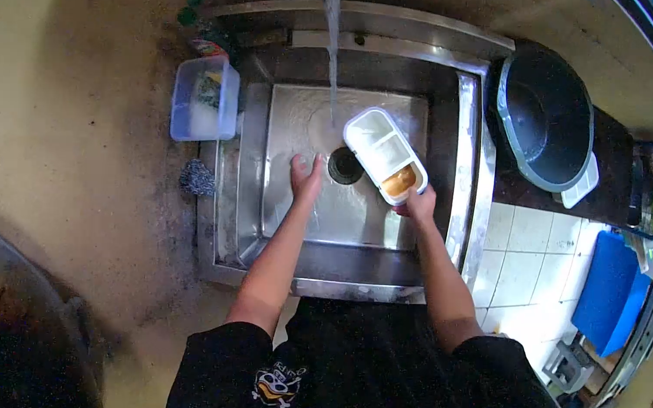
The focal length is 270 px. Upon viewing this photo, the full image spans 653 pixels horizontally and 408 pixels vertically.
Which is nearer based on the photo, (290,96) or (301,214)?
(301,214)

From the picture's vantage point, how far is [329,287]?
1.887ft

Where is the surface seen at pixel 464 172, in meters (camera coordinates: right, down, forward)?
(0.317, -0.072, 0.551)

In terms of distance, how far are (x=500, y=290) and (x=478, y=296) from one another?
0.15 m

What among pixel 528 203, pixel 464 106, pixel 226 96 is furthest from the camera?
pixel 528 203

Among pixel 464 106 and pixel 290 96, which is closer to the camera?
pixel 464 106

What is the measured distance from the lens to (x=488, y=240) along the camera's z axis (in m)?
1.27

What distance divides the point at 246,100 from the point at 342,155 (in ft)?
1.09

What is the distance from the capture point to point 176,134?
46.3 cm

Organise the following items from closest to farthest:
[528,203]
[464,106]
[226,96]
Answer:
[226,96] → [464,106] → [528,203]

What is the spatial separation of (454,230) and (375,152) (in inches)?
10.63

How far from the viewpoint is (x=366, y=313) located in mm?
557

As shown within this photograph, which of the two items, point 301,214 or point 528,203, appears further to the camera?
point 528,203

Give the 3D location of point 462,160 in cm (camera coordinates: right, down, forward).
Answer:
(31.1, -10.0, 54.7)

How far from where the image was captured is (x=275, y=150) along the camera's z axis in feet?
2.52

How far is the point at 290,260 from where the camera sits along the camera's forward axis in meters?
0.48

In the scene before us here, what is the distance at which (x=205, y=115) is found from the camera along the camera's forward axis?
19.45 inches

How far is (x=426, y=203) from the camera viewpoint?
574 millimetres

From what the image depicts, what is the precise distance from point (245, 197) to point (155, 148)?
380 mm

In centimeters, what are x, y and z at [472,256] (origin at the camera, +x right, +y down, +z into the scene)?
(34.5, 12.0, 55.0)

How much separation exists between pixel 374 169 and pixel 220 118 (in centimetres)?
37.1

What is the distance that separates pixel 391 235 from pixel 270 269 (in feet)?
1.49

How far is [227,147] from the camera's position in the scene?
56.0 centimetres
